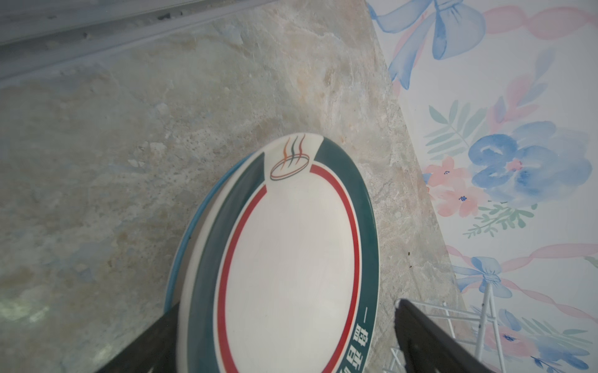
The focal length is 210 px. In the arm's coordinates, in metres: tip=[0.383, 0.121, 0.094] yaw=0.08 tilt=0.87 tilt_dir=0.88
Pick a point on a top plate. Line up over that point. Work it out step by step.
Top plate: pixel (279, 298)
Spot straight below the gripper: (241, 285)
Offset right in the image ≈ 0.036 m
Offset up in the image ≈ -0.018 m
Image right, in the arm's axes = (cos(yaw), sin(yaw)) = (cos(0.08), sin(0.08)) = (0.997, 0.080)
Image up, in the arm's axes = (-sin(yaw), cos(yaw)) = (-0.080, 0.997)
Move = offset right · image right + offset up · image up = 0.036 · (0.997, 0.080) + (-0.018) · (-0.080, 0.997) = (0.037, -0.015) m
Target = tip + move = (0.383, 0.121) + (0.037, -0.015) = (0.420, 0.106) m
Length of the move = √(0.037² + (-0.015)²) = 0.040 m
Lined up already (within 0.02 m)? 0.040 ≥ 0.02, so no
